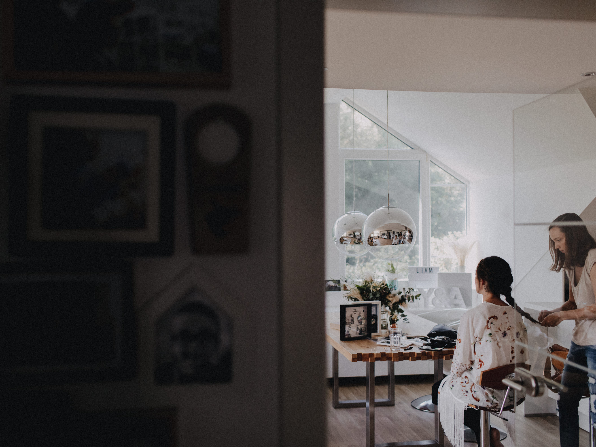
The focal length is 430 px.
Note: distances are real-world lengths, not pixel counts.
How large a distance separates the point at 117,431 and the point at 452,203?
6.98 meters

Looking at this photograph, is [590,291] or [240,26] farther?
[590,291]

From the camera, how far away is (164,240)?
0.83m

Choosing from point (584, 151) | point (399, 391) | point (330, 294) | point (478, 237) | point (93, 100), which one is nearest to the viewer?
point (93, 100)

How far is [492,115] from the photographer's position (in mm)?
4781

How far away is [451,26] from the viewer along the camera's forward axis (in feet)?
5.28

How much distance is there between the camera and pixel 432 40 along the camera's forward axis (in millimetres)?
1756

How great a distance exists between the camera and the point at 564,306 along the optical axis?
174 cm

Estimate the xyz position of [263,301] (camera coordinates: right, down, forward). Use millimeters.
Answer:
(-68, 155, 856)

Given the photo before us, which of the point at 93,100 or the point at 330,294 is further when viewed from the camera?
the point at 330,294

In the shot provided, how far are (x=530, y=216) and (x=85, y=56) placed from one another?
179 cm

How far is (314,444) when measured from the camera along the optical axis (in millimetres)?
838

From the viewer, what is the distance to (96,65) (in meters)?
0.83

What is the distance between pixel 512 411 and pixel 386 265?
417 cm

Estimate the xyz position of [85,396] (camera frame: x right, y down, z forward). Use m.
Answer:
(-0.40, 0.33, 0.82)

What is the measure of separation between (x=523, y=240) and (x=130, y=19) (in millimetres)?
1778

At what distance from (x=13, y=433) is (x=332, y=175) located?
19.7 feet

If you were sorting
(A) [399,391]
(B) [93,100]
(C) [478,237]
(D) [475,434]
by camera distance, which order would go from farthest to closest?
(C) [478,237] > (A) [399,391] > (D) [475,434] > (B) [93,100]

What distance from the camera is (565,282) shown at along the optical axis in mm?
1719

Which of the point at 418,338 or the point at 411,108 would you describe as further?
the point at 411,108

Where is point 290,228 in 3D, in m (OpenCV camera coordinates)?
(-0.02, 0.01, 0.85)

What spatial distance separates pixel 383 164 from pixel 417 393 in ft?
12.3

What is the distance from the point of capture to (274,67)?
2.84 feet
